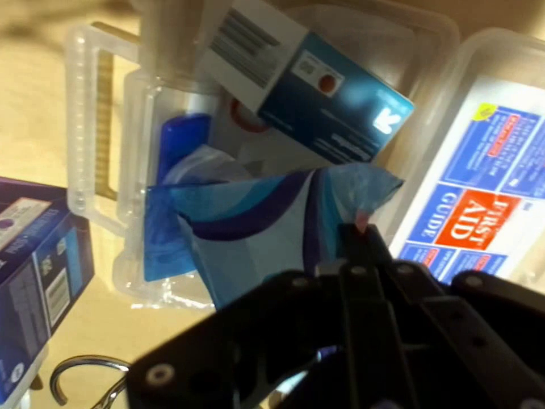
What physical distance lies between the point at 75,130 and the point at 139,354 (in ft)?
0.956

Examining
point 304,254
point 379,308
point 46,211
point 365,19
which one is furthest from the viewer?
point 46,211

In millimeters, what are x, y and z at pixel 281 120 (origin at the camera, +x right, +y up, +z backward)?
(5, 46, -227)

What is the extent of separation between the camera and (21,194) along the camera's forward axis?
336 millimetres

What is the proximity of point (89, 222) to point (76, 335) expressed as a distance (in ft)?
0.517

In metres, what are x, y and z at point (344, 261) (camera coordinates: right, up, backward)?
(0.023, -0.019, -0.134)

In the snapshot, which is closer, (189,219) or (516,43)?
(189,219)

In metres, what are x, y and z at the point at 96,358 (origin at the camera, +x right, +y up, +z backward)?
(-0.197, -0.172, -0.471)

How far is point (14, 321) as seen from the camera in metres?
0.280

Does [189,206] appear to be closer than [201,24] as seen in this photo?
Yes

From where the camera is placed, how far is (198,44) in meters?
0.238

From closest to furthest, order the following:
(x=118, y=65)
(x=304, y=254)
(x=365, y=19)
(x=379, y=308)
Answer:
(x=379, y=308) < (x=304, y=254) < (x=365, y=19) < (x=118, y=65)

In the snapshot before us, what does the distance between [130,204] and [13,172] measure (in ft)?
0.438

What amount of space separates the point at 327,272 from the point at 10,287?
23.1cm

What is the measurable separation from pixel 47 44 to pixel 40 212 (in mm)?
123

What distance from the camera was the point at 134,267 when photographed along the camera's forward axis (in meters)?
0.319

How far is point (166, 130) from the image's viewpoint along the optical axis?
0.276 m

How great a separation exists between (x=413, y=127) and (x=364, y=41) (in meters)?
0.058

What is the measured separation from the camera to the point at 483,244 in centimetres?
33.0

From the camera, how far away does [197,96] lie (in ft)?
0.936

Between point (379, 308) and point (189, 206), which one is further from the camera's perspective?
point (189, 206)

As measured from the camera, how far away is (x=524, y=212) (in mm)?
314

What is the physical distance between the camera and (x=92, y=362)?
473 mm
